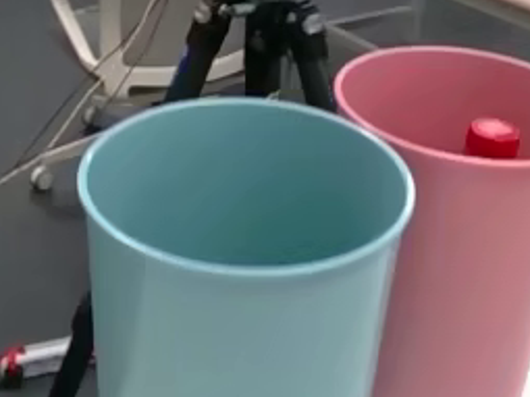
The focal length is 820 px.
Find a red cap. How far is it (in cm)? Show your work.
Pixel: (491, 136)
Endpoints: (464, 139), (520, 139)
Size in the image = 520 - 464 = 56 px
Actual size: about 3.2 cm
Depth = focal length * actual size / size in the image = 820 * 3.2 / 56 = 46.9 cm
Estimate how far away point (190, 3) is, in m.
2.11
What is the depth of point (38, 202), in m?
2.23
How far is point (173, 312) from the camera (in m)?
0.35
